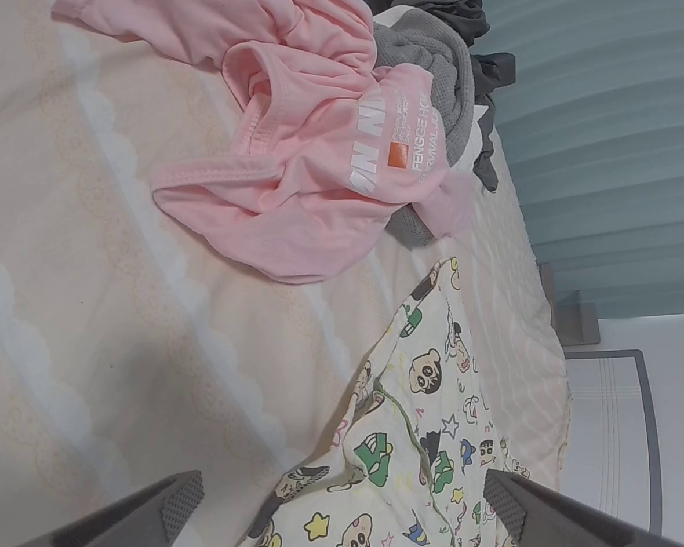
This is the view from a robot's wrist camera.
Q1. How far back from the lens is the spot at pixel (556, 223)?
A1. 129.1 cm

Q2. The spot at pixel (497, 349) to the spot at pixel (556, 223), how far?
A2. 116.3 cm

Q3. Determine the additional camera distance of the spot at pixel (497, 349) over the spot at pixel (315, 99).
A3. 31.5 cm

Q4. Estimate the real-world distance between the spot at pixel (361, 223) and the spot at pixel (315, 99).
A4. 9.0 cm

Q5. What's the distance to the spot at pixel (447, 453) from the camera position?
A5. 28.7 cm

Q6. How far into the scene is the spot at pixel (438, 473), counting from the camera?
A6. 26.6 cm

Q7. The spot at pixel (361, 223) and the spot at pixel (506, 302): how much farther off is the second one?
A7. 34.5 cm

